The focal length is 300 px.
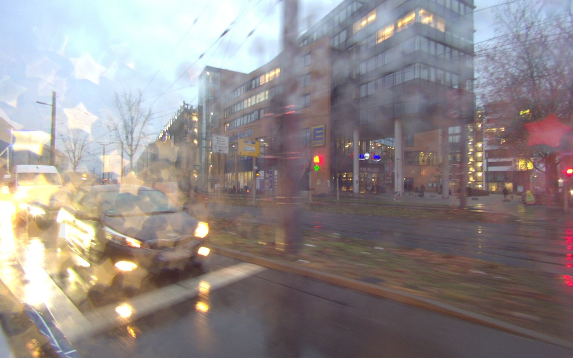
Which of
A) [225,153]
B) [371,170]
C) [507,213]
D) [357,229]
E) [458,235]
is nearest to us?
[458,235]

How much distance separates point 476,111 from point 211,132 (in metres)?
27.7

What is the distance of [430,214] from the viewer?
17.0 meters

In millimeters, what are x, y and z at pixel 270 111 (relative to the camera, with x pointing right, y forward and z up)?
(-258, 6434, 1396)

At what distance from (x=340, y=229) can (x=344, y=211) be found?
7986 mm

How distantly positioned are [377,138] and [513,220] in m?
39.5

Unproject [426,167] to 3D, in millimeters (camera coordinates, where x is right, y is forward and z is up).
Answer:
(33517, 69119, 2390)

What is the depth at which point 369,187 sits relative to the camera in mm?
47493

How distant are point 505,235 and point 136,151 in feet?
48.9

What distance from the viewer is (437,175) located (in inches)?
2759

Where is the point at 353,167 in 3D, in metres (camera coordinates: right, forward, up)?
(11.10, 46.43, 1.55)

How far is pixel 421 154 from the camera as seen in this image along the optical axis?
69.1 meters

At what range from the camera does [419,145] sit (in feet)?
227

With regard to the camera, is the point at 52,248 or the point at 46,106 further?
the point at 46,106

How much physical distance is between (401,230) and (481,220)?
6063 millimetres

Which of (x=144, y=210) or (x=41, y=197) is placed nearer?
(x=144, y=210)

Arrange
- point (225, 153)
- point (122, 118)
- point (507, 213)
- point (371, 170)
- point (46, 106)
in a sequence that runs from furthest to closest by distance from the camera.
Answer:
1. point (371, 170)
2. point (225, 153)
3. point (46, 106)
4. point (507, 213)
5. point (122, 118)

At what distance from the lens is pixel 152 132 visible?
1433 centimetres

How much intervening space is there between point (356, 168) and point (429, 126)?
11.4 metres

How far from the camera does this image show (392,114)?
37104 millimetres

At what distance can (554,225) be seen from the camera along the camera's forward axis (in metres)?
12.5

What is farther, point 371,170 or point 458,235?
point 371,170

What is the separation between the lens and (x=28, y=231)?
957 cm
